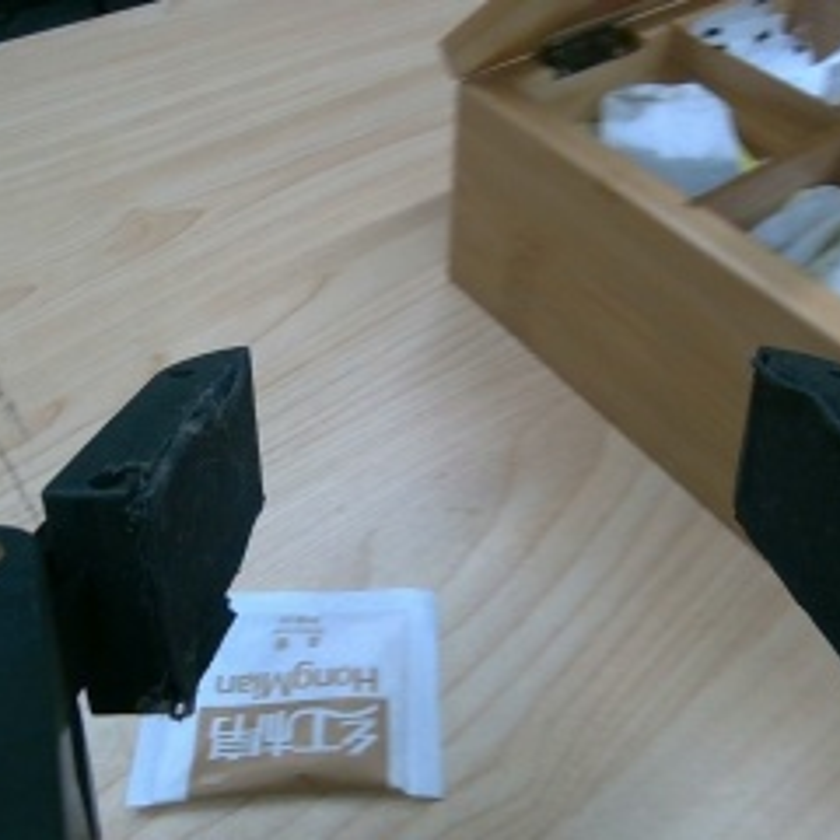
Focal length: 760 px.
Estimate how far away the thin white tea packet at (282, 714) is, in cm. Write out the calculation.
Actual size ≈ 4.6 cm
Opposite edges: (278, 592), (285, 788)
Size in pixels = √((285 - 278)² + (788 - 592)²) = 196 px
Distance from the camera = focal length × actual size / size in pixels = 760 × 4.6 / 196 = 17.8 cm
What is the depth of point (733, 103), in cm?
23.3
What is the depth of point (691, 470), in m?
0.212
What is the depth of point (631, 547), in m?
0.206
